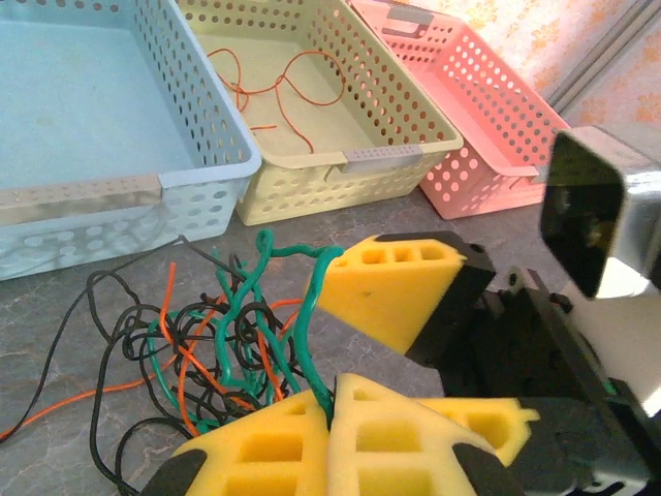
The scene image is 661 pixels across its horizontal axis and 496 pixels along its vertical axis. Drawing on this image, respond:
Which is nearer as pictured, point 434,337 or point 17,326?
point 434,337

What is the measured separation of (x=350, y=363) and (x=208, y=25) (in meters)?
0.396

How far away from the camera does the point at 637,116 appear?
2.199 feet

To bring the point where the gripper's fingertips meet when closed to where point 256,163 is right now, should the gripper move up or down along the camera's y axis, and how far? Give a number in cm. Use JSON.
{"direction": "up", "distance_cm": 8.6}

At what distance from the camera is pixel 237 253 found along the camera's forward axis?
0.307 meters

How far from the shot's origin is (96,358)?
23.1 centimetres

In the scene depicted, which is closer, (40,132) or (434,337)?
(434,337)

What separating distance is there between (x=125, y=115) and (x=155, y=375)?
0.225 metres

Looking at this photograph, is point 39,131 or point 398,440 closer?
point 398,440

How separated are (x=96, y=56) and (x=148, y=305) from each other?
0.858 ft

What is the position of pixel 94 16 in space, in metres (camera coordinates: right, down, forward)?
(-0.220, -0.222, 0.383)

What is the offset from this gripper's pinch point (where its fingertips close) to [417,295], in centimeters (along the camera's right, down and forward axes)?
(3.7, -1.6, 7.2)

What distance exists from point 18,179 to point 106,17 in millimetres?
211

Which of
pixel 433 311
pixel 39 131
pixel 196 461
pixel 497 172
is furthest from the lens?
pixel 497 172

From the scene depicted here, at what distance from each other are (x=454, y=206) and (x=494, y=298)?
9.77 inches

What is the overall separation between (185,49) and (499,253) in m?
0.352

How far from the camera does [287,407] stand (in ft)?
0.257

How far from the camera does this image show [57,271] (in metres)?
0.251

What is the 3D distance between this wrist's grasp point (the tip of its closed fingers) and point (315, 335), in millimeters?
199

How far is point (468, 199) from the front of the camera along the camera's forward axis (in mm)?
398

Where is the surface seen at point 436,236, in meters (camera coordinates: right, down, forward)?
(0.048, -0.006, 0.175)

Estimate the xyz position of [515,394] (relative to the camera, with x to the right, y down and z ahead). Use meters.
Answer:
(0.066, 0.050, 0.140)

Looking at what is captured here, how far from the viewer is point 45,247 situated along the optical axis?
0.223 metres

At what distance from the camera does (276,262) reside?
0.315 metres

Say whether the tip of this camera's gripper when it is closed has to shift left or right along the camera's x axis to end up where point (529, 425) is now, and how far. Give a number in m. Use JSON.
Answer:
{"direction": "right", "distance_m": 0.051}

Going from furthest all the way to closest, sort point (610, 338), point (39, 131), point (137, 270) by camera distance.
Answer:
1. point (39, 131)
2. point (137, 270)
3. point (610, 338)

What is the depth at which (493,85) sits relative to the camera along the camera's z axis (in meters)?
0.555
